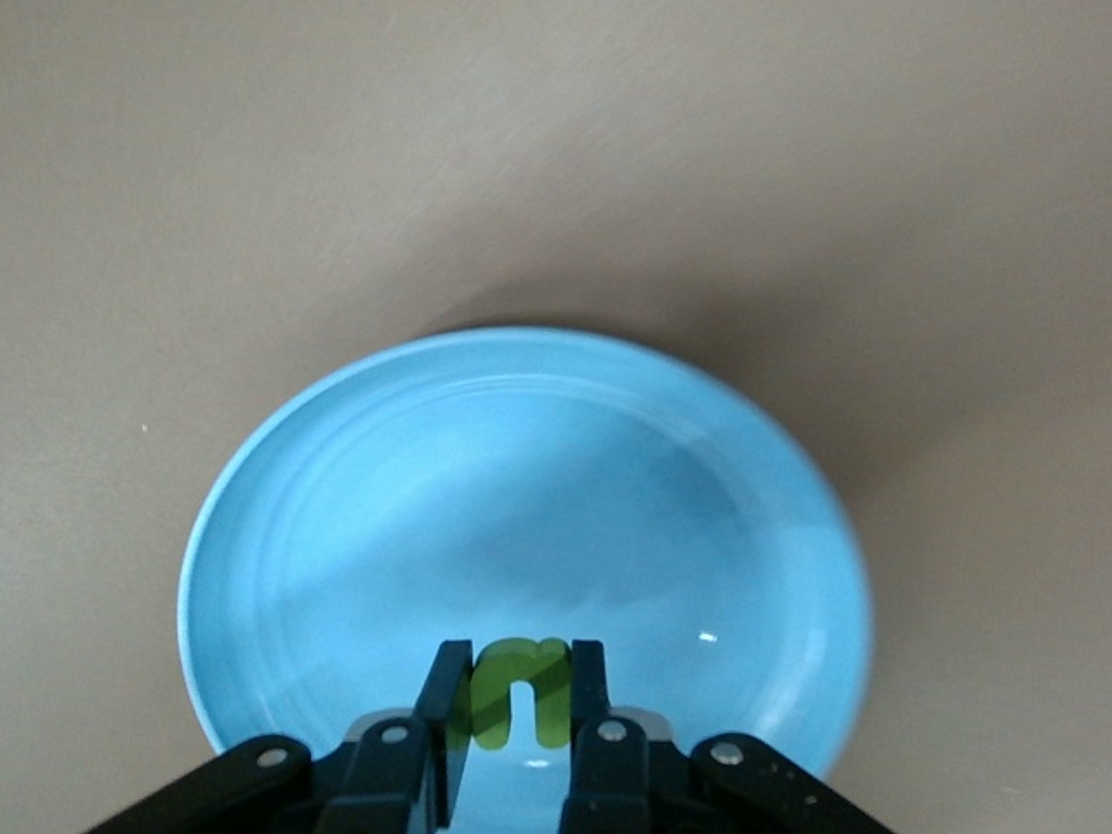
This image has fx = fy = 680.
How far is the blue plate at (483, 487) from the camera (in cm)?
18.3
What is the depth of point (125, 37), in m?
0.17
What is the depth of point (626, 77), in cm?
16.9
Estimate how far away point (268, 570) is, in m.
0.20
